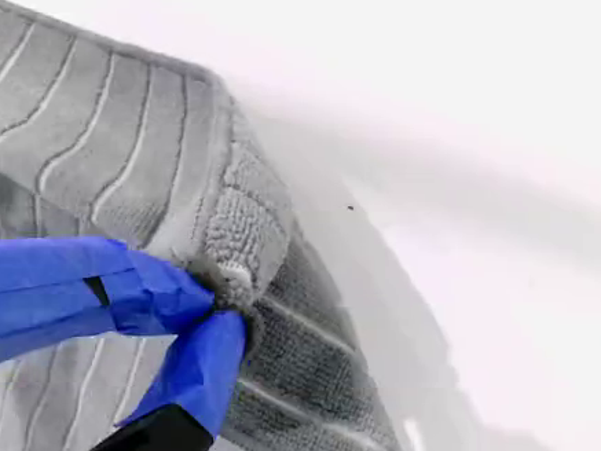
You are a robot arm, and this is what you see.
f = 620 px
Point 600,223 appears at a camera distance of 163 mm.
Out of point 212,50 and point 517,433, the one further from the camera is point 212,50.
The actual distance between point 600,223 and point 594,189 is close to 9 mm.
Measured from the camera, point 594,189 is 164 mm away.
The image puts point 345,217 at a depth of 203 mm.
In camera coordinates, point 508,255 has a depth of 174 mm.
